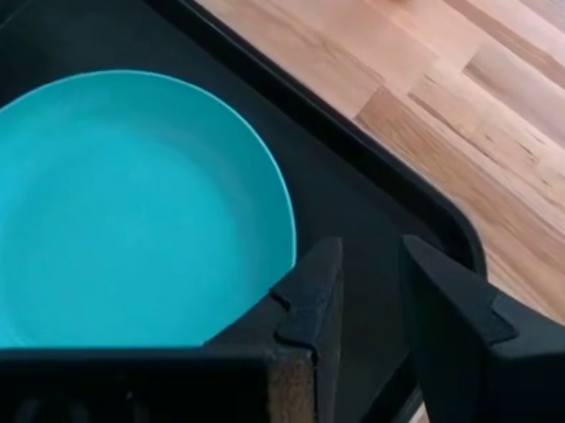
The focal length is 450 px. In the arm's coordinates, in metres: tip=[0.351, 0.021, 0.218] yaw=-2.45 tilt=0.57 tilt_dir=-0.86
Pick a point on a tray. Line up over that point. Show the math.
Tray: pixel (73, 13)
Where the gripper would land: (350, 266)
Error right in the image ≈ -0.229 m
Error up in the image ≈ 0.203 m
Image right, in the arm's axes = (cos(yaw), sin(yaw)) = (cos(-2.45), sin(-2.45)) = (-0.770, -0.638)
Image up, in the arm's axes = (-sin(yaw), cos(yaw)) = (0.638, -0.770)
Move = error right × image right + error up × image up = -0.229 × (-0.770, -0.638) + 0.203 × (0.638, -0.770) = (0.306, -0.010) m
Target = tip + move = (0.351, 0.021) + (0.306, -0.010) = (0.657, 0.011) m
Distance to move = √(0.306² + (-0.010)²) = 0.306 m
Already lined up (within 0.02 m)? 0.306 ≥ 0.02, so no
